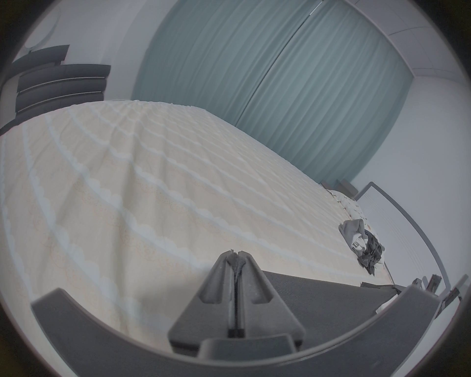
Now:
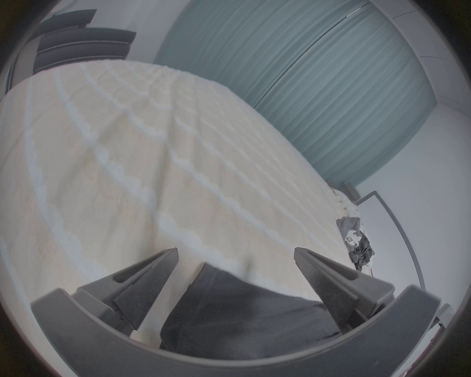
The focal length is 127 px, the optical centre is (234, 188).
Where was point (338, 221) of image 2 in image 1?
[340, 227]
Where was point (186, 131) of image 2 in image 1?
[149, 182]
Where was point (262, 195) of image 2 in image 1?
[246, 238]
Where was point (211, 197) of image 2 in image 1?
[179, 264]
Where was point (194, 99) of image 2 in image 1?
[163, 134]
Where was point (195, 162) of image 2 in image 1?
[158, 223]
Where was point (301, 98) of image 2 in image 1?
[280, 106]
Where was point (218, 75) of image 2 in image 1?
[196, 98]
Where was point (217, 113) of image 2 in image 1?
[191, 144]
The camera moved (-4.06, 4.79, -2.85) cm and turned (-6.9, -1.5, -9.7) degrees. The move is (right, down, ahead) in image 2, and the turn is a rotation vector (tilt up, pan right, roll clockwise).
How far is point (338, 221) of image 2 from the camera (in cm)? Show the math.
Match in image 1: (340, 227)
Lens distortion: too large to triangulate
Estimated depth: about 56.3 cm
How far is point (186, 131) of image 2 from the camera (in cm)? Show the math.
Match in image 1: (149, 182)
Lens distortion: too large to triangulate
Estimated depth: about 21.0 cm
